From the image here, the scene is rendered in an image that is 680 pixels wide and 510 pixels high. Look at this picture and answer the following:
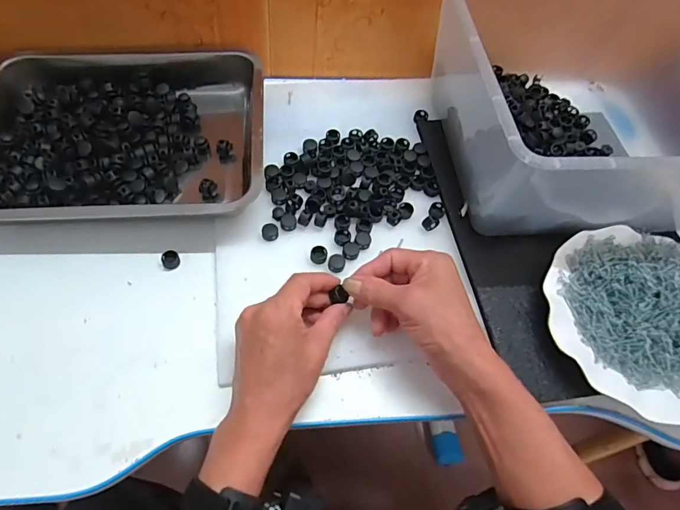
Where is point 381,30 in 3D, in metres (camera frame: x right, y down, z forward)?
(0.050, -0.281, 0.546)

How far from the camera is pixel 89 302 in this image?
40.3 cm

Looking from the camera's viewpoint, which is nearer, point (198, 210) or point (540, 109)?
point (198, 210)

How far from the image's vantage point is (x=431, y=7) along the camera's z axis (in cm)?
53.3

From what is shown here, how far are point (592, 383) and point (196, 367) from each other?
345 mm

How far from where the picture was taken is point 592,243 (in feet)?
1.45

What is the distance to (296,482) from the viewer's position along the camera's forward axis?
87.5cm

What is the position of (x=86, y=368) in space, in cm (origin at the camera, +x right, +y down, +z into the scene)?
(-22.7, 10.1, 37.8)

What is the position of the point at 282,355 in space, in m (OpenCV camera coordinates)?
(-0.044, 0.075, 0.326)

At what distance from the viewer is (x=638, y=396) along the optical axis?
1.262 ft

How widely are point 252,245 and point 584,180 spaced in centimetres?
34.5

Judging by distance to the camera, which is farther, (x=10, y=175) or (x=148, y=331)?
(x=10, y=175)

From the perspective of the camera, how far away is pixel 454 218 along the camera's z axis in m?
0.48

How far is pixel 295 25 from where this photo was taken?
1.730 ft

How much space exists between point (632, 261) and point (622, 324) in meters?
0.07

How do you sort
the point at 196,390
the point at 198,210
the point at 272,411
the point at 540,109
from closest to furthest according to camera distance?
the point at 272,411 < the point at 196,390 < the point at 198,210 < the point at 540,109

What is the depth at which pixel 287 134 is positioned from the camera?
514 millimetres

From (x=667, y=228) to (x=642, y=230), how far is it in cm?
5.3

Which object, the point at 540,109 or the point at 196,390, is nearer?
the point at 196,390

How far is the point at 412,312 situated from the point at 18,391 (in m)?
0.34

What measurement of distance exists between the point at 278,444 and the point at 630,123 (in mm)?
604

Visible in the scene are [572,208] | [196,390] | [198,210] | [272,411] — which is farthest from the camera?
[572,208]

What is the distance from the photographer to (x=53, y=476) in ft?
1.08
